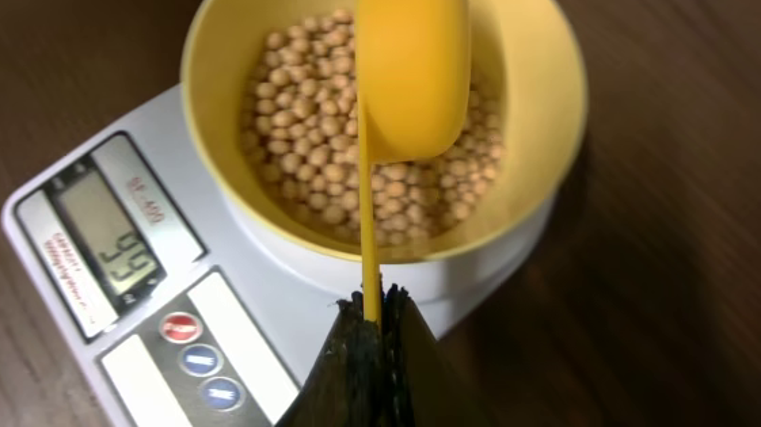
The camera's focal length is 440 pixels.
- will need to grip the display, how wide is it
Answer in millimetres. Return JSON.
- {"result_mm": 19}
